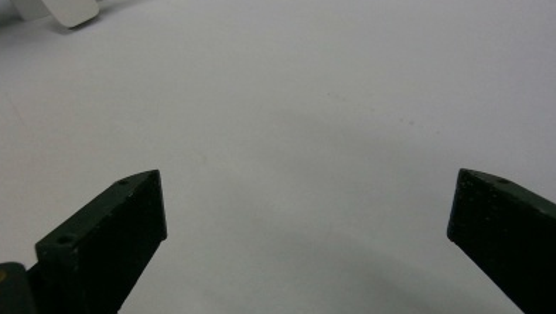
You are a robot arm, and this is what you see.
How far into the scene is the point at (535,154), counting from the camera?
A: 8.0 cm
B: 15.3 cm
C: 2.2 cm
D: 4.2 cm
B: 15.3 cm
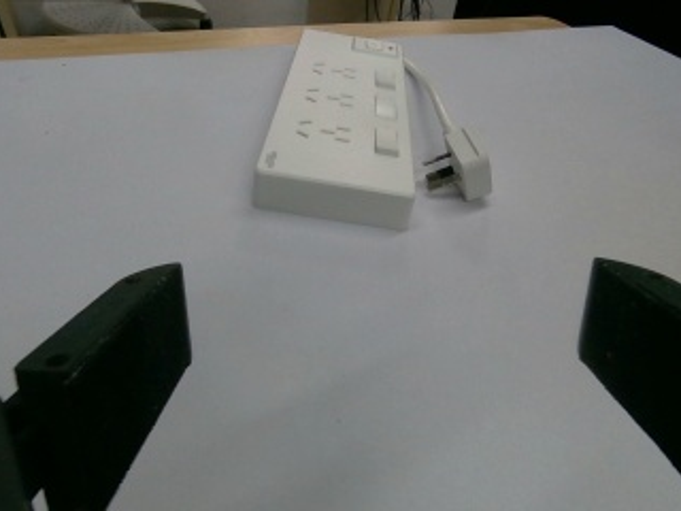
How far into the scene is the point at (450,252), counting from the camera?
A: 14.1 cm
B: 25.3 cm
B: 25.3 cm
